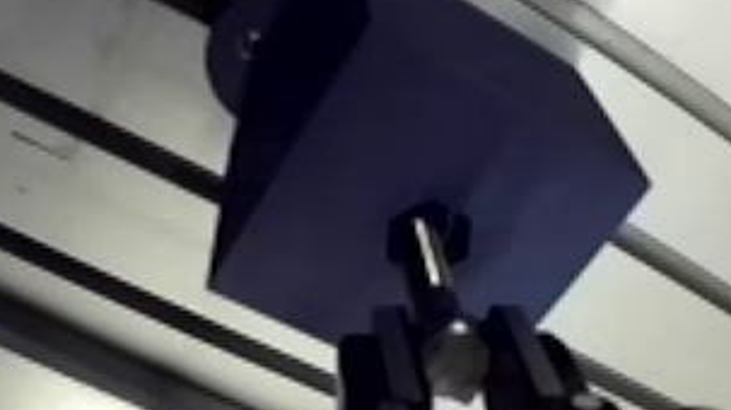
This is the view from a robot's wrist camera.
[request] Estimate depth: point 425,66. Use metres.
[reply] 0.19 metres.
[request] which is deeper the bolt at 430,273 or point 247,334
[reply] Point 247,334.
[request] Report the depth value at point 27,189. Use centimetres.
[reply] 27 centimetres.
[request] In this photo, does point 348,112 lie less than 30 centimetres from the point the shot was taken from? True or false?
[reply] True.
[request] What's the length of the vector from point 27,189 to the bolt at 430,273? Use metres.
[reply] 0.15 metres.
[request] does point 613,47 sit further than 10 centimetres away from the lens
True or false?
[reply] True.
